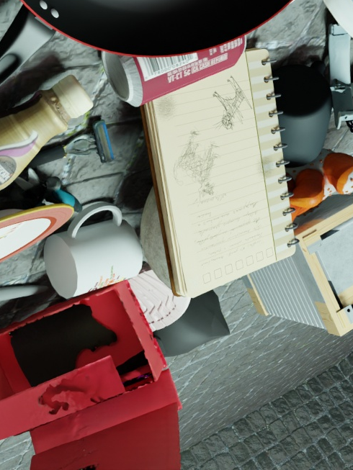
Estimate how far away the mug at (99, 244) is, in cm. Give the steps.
Edge pixels: (44, 267), (137, 235)
True size ≈ 11.3 cm
Size in the image = sqrt((137 - 44)^2 + (267 - 235)^2) = 98 px
Focal length ≈ 660 px
Depth = focal length * true size / size in the image = 660 * 11.3 / 98 = 76.1 cm
